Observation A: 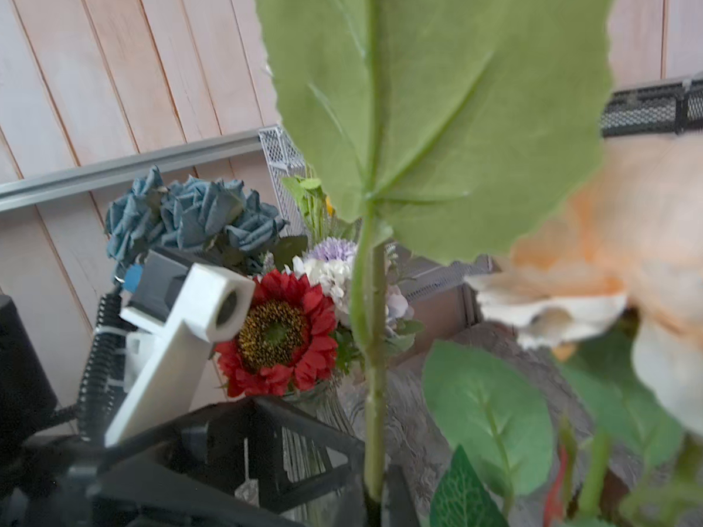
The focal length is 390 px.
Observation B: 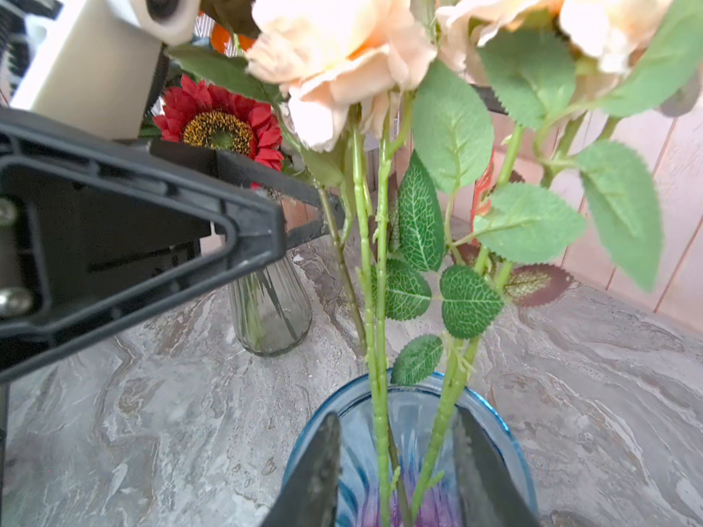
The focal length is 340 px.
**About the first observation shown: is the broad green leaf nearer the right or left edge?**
Right.

